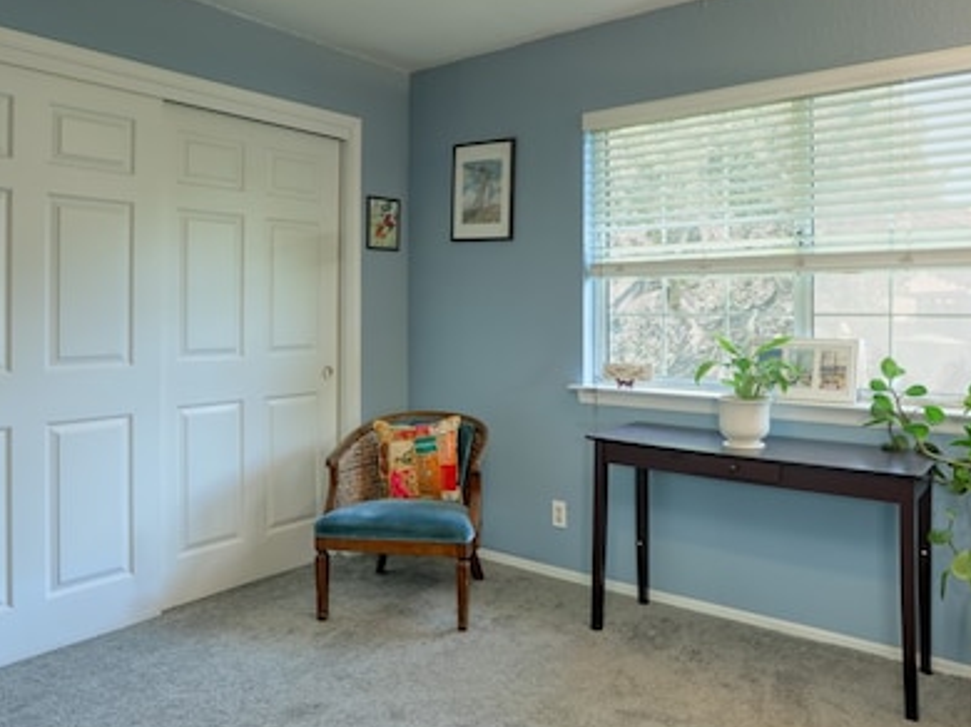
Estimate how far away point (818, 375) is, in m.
2.604
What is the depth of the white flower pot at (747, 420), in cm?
254.9
